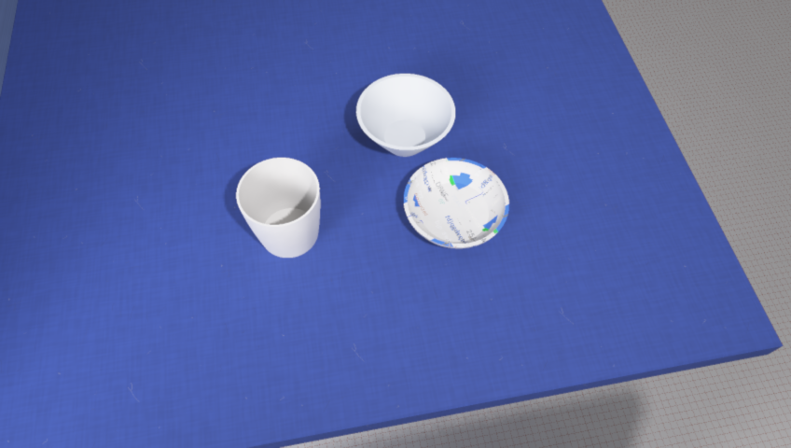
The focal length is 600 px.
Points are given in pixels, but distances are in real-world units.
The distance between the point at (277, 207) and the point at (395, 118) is 169 mm.
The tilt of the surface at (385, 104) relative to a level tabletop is 60°.
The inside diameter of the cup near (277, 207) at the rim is 71 mm.
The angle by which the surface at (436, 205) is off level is 0°.
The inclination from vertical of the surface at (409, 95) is 30°.
